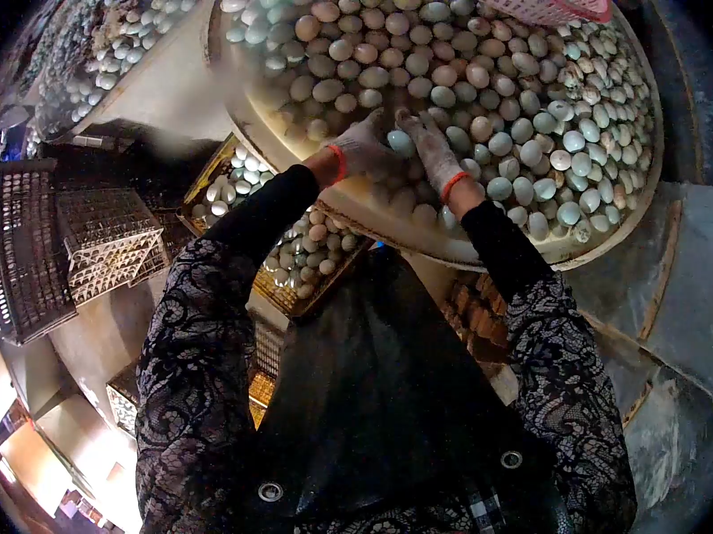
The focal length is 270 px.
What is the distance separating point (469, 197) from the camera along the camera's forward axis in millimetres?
351

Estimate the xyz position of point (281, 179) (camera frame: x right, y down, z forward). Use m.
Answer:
(-0.081, -0.095, 0.278)

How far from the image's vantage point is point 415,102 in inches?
15.29

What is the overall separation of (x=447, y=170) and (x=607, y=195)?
35.9 cm

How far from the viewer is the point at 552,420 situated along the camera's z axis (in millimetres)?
142

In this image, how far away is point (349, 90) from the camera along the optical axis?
38.5 centimetres

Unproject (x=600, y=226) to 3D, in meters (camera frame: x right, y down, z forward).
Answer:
(0.469, -0.083, 0.363)

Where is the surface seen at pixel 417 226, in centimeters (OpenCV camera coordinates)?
(9.3, -6.2, 40.8)

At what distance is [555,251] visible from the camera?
38.9cm

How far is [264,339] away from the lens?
52.93 inches

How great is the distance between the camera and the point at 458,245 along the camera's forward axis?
0.396 meters

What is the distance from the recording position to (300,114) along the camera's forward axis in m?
0.390

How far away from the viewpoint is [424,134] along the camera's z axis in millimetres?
354
